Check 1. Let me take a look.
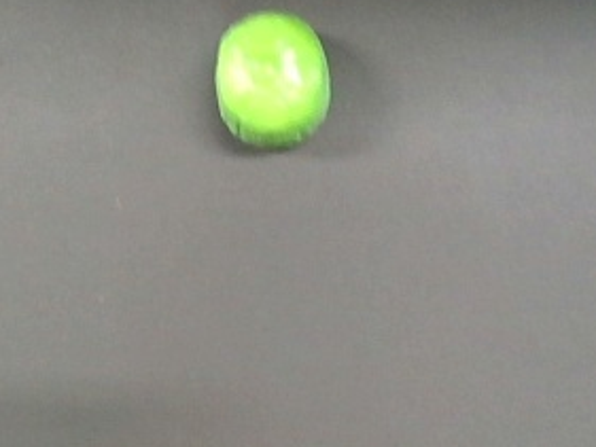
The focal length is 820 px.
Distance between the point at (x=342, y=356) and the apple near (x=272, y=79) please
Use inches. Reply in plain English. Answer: Roughly 7.3 inches.
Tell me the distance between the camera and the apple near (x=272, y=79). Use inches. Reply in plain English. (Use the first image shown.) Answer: The depth is 18.3 inches.
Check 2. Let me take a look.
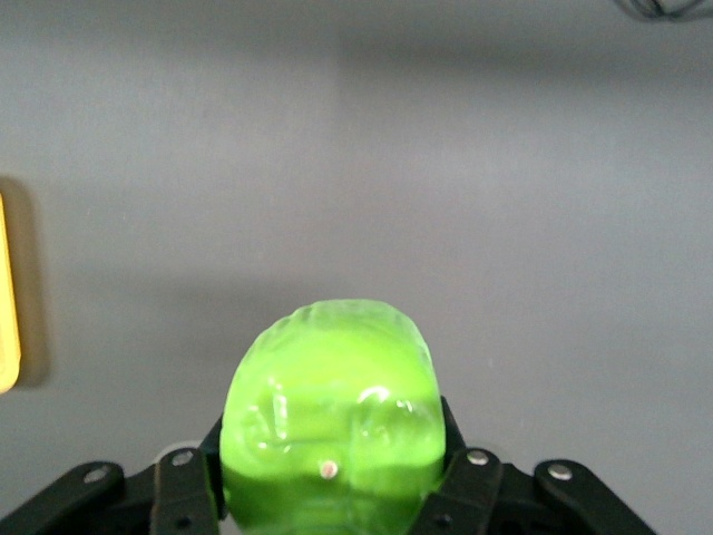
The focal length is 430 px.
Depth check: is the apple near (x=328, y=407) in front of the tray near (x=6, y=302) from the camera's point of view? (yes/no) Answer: yes
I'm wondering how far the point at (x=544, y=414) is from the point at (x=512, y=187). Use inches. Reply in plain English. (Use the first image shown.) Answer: It's about 5.9 inches.
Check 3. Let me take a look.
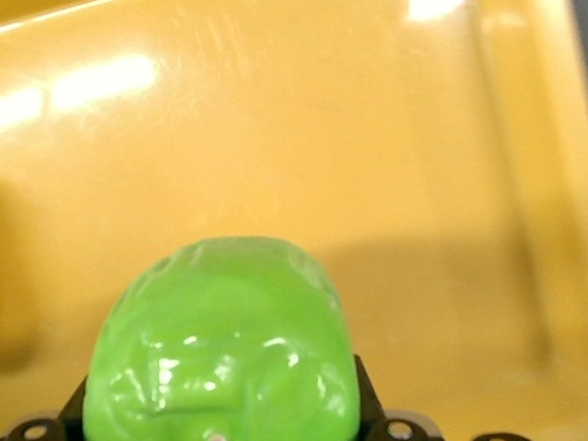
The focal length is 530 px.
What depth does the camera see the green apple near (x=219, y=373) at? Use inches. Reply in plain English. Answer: Around 4.2 inches.
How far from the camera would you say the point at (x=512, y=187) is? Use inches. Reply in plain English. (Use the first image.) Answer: 20.8 inches or so.
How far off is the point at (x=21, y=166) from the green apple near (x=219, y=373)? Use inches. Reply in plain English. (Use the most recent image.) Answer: About 6.6 inches apart.
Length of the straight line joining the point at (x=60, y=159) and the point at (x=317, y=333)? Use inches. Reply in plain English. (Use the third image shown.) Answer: My estimate is 6.3 inches.
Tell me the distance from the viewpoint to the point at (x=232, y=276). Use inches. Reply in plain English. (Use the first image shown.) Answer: 20.9 inches from the camera.
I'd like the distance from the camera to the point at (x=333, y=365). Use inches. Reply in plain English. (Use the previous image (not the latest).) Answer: Looks like 4.4 inches.
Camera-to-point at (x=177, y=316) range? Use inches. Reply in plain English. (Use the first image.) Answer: Approximately 21.0 inches.
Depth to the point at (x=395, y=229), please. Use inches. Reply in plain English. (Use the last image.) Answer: Roughly 9.3 inches.
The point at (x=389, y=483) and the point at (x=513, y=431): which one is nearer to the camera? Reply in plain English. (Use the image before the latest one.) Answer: Going with the point at (x=389, y=483).
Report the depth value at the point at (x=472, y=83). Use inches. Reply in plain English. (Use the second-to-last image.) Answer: The depth is 17.3 inches.
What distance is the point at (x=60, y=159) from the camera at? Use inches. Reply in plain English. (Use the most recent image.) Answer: Roughly 8.8 inches.
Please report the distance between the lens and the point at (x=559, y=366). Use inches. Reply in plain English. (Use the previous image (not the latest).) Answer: 19.2 inches, roughly.
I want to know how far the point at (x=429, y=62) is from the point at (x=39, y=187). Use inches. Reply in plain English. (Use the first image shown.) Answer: That's roughly 10.3 inches.
